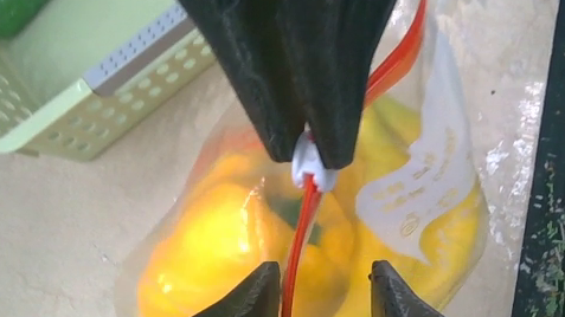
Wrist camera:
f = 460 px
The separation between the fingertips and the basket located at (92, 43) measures twenty-nine centimetres.
